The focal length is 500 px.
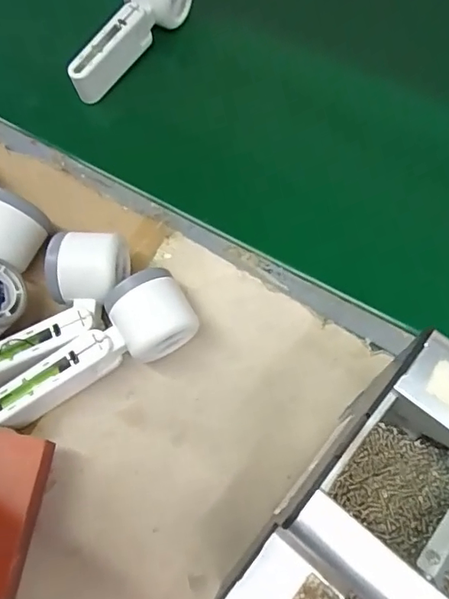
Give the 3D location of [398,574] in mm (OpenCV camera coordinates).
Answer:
(73, 115, 215)

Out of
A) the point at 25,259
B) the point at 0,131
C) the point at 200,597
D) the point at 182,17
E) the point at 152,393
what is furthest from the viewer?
the point at 182,17

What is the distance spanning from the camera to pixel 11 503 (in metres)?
0.340

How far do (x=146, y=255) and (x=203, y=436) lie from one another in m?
0.161

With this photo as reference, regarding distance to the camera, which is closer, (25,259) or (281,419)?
(281,419)

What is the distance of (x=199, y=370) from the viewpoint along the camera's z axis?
39.6 cm

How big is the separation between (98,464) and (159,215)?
0.214 m

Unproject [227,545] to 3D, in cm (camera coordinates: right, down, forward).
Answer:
(0.2, 17.2, 35.5)

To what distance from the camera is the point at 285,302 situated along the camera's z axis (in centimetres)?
40.1

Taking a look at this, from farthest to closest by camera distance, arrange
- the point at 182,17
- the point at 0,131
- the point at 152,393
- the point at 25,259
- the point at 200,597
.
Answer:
the point at 182,17, the point at 0,131, the point at 25,259, the point at 152,393, the point at 200,597

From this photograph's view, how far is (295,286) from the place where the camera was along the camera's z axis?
0.424m

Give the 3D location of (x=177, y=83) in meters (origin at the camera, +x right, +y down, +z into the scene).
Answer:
(-0.052, -0.240, 0.558)

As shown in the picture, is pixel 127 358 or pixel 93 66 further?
pixel 93 66

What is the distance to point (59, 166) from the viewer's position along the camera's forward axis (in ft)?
1.574

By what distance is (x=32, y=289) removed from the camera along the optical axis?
0.443m

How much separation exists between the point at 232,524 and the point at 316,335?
0.495 ft

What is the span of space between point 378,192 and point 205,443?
1.104ft

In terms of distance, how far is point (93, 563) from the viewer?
357 millimetres

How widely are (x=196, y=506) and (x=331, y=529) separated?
168mm

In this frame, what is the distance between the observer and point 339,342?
0.393 metres

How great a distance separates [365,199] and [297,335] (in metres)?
0.235

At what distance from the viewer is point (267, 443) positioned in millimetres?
376

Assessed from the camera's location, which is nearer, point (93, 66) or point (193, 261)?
point (193, 261)
